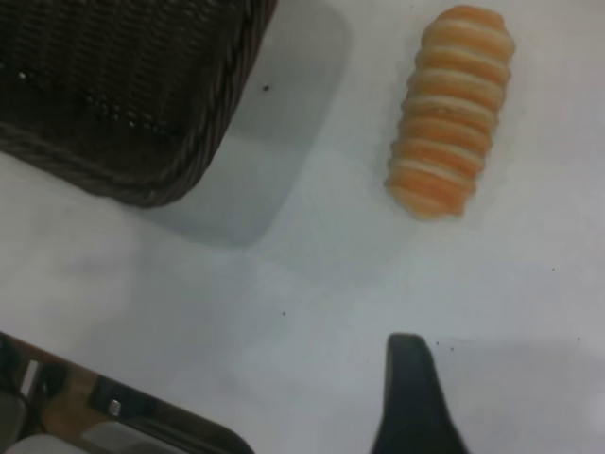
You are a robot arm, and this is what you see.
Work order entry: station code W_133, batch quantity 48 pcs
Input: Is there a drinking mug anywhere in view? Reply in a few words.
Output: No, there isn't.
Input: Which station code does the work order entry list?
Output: W_133
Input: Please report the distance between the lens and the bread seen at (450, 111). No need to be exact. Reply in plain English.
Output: 0.37 m or so.
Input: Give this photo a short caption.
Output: Ridged pastry on a white tabletop
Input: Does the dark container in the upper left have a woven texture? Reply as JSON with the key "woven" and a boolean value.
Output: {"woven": true}
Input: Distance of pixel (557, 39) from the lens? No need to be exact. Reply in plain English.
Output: I'd say 0.41 m.
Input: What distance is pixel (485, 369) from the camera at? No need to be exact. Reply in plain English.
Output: Around 0.37 m.
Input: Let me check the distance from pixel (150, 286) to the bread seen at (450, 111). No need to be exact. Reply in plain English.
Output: Looks like 0.25 m.
